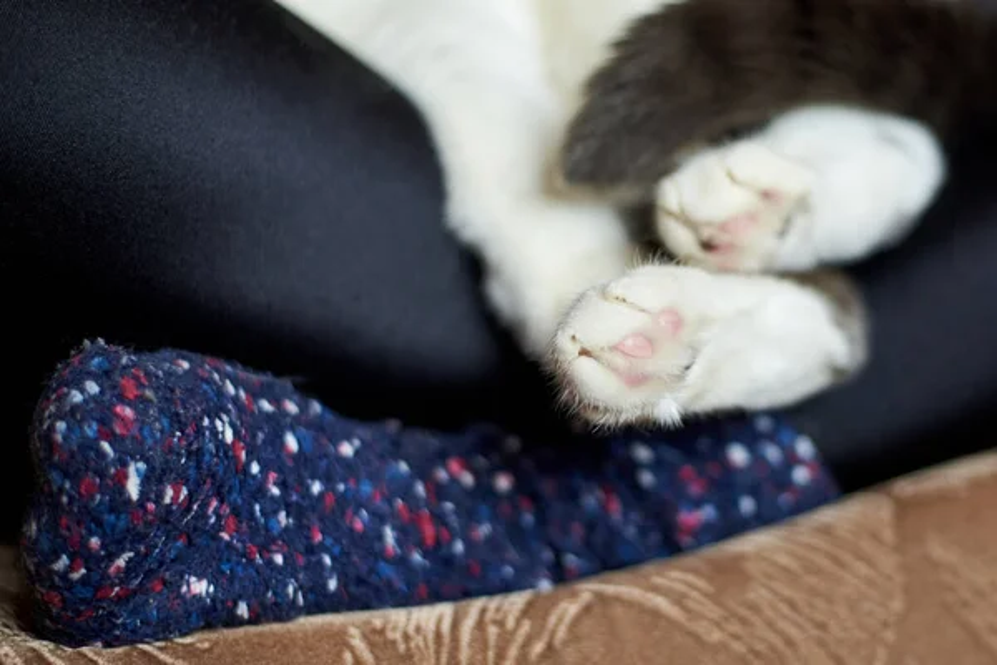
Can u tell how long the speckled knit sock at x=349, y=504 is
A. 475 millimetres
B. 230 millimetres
B
